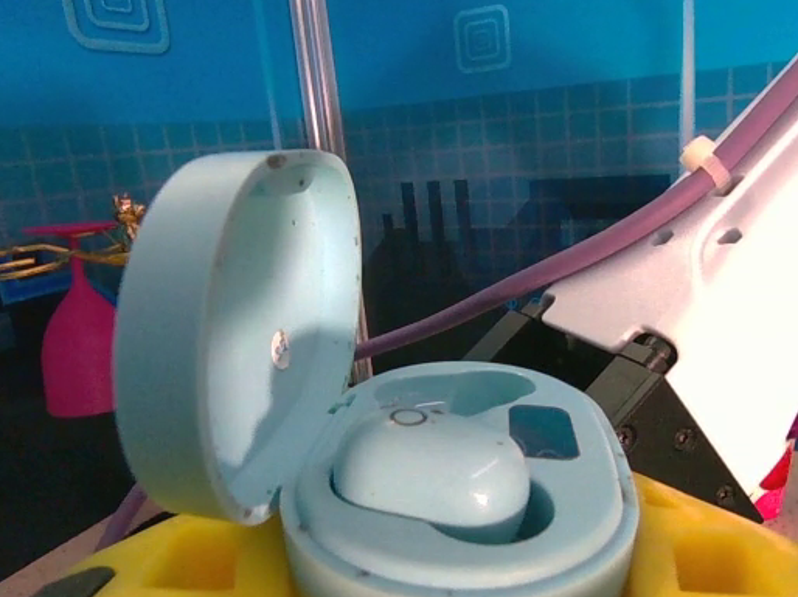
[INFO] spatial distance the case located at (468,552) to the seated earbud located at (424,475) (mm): 9
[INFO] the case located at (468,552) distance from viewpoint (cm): 5
